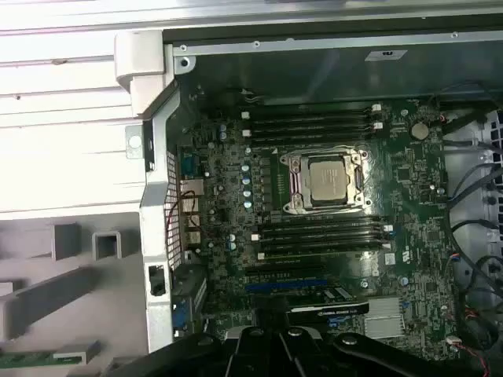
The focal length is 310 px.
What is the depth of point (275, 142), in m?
0.358
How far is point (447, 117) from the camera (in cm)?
37.5
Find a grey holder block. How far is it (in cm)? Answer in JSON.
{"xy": [65, 236], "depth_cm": 34.2}
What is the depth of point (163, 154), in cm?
22.2
